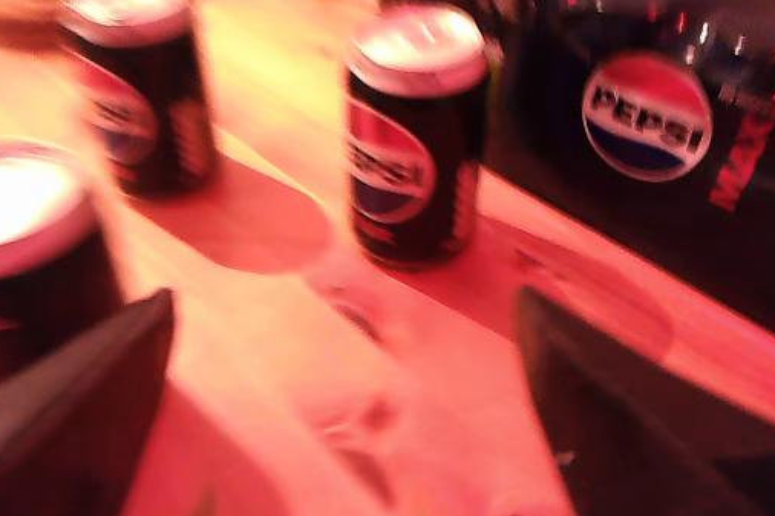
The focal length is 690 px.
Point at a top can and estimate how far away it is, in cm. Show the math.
Position in the image: (421, 51)
Opposite edges: (353, 51), (486, 51)
Apparent size = 486 - 353 = 133 px
Physical size ≈ 5.6 cm
Distance = focal length × physical size / apparent size = 690 × 5.6 / 133 = 29.1 cm
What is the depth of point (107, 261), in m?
0.237
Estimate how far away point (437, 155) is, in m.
0.298
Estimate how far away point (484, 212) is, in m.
0.378
